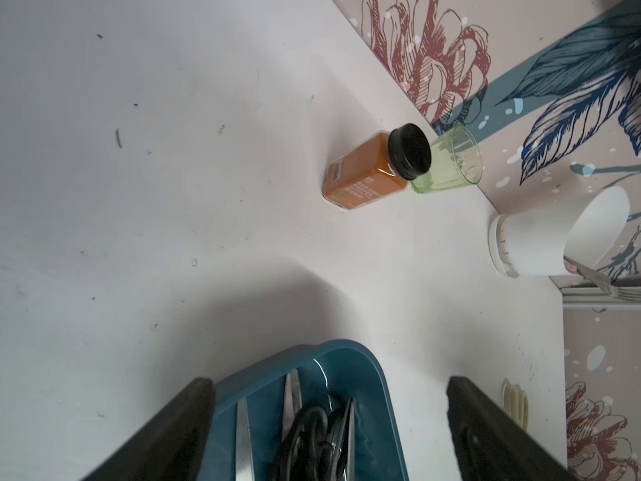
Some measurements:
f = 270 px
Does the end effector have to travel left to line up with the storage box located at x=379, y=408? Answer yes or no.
No
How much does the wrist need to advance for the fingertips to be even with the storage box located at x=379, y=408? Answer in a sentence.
Only counting the approach direction, the storage box located at x=379, y=408 is forward of the fingertip plane by 2.9 inches.
